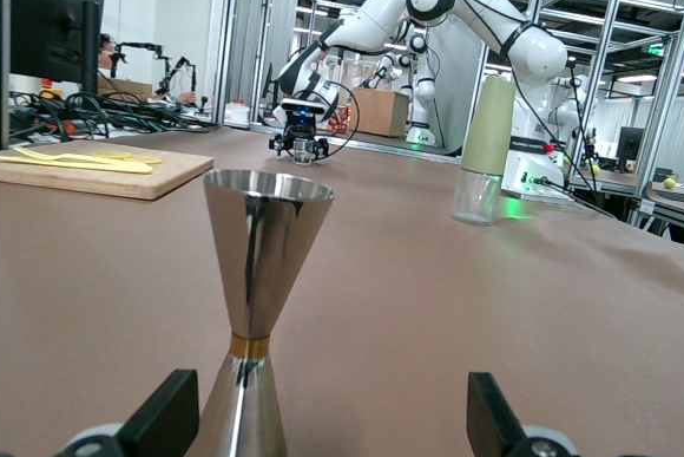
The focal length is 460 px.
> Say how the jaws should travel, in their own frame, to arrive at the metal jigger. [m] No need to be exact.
0.02 meters left, 0.06 meters up and 0.01 meters back to reach the metal jigger.
